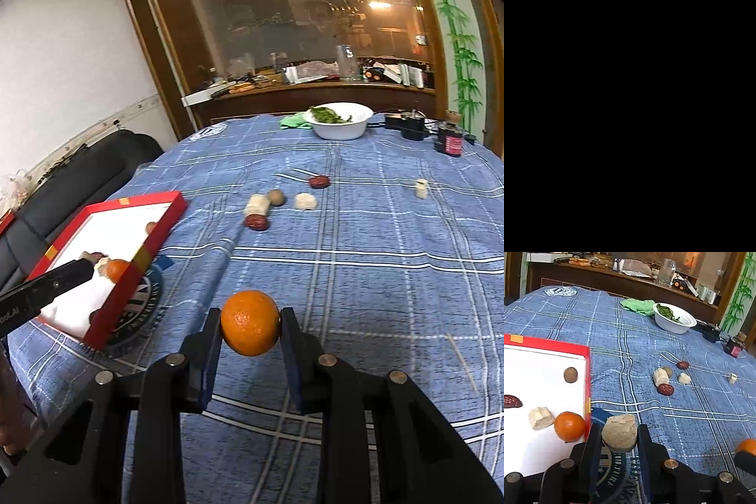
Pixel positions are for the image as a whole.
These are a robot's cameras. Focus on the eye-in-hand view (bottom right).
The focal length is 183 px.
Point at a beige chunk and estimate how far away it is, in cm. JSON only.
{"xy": [619, 432], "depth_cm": 10.9}
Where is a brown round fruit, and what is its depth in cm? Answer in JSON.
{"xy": [570, 374], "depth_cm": 24.6}
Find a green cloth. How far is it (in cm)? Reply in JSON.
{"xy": [639, 305], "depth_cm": 58.9}
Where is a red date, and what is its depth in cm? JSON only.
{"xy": [509, 401], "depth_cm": 18.2}
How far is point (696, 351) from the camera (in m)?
0.419
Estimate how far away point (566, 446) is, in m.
0.178
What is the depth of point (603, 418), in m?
0.223
